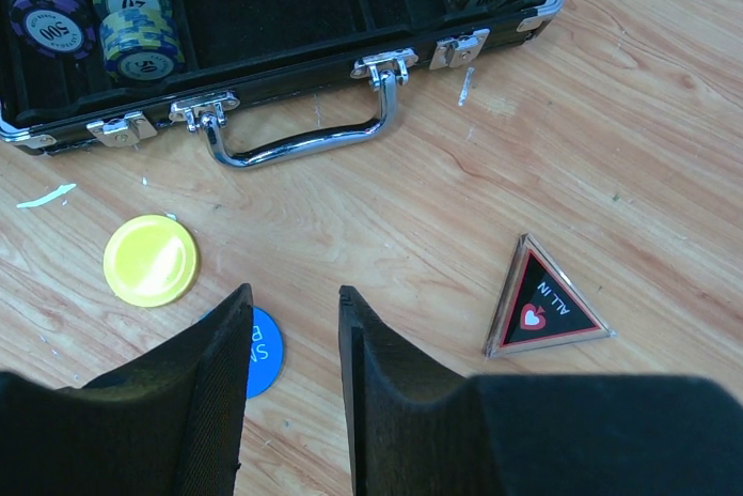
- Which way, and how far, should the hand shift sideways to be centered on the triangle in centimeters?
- 12.8 cm to the right
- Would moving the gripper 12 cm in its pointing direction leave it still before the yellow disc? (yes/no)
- No
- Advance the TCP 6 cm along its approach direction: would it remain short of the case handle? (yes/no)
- Yes
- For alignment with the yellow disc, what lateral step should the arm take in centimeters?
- 8.3 cm to the left
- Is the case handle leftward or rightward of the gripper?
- Right
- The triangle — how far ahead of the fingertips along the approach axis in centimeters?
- 4.4 cm
